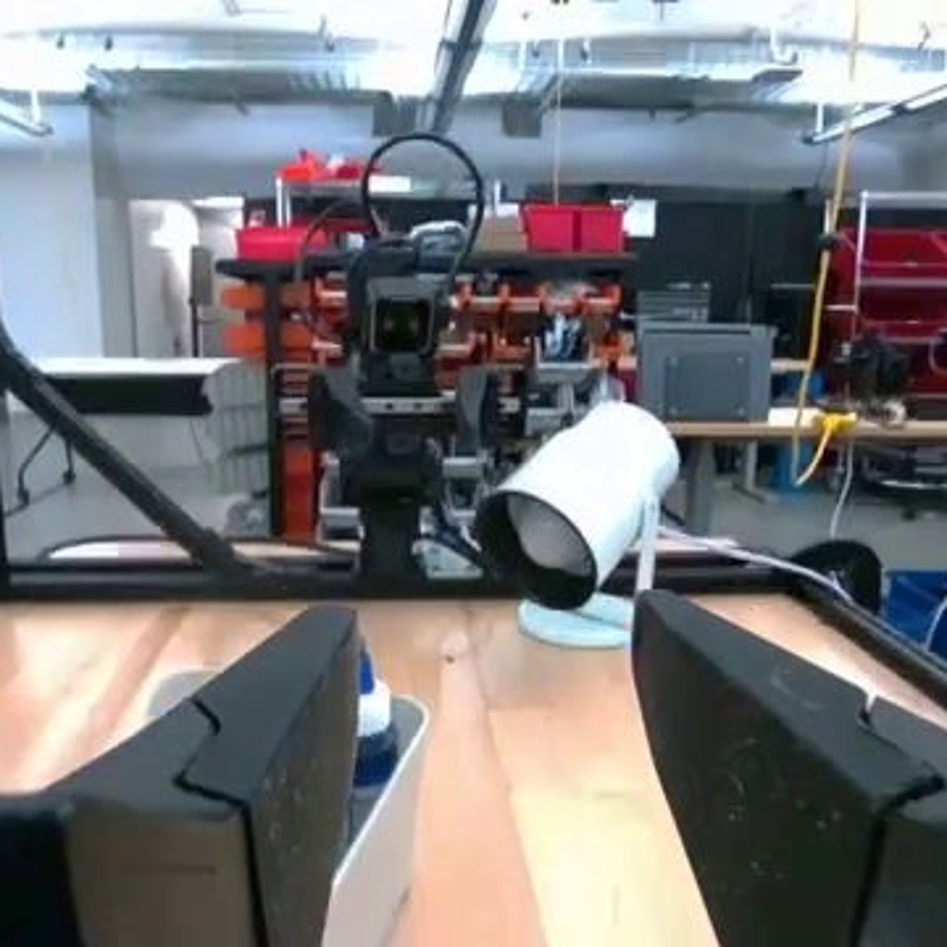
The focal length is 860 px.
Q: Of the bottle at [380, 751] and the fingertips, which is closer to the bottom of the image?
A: The bottle at [380, 751] is closer to the bottom edge than the fingertips.
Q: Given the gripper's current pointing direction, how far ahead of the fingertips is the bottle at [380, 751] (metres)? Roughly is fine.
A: Looks like 0.18 metres.
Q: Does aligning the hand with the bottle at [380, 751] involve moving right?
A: No
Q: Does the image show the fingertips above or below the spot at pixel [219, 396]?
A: The fingertips appear below the spot at pixel [219, 396] in the image.
